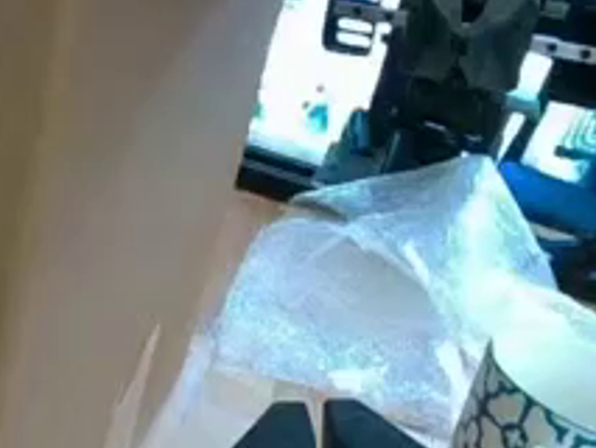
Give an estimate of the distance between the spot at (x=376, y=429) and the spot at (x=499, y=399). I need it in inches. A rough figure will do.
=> Estimated: 10 in.
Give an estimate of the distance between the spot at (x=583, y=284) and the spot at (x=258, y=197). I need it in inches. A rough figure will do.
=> Estimated: 11 in.
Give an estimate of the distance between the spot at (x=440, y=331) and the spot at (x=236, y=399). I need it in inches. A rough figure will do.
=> Estimated: 7 in.
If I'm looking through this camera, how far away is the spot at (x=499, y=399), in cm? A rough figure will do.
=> 32 cm, roughly.
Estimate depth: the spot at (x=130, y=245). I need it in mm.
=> I'd estimate 228 mm.
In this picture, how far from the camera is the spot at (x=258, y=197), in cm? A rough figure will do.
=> About 68 cm.
